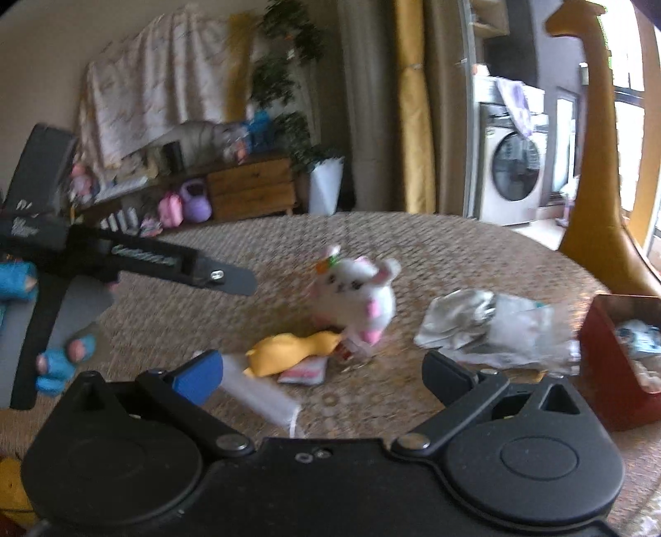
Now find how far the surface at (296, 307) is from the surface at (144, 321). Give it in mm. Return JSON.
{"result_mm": 264}
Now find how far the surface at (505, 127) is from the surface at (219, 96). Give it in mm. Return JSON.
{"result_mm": 1774}
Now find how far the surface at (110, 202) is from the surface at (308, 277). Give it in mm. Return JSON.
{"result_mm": 1943}
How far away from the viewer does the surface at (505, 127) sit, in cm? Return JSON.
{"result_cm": 145.5}
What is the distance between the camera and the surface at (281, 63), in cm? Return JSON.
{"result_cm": 147.3}
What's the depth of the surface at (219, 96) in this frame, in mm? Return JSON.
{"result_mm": 1592}
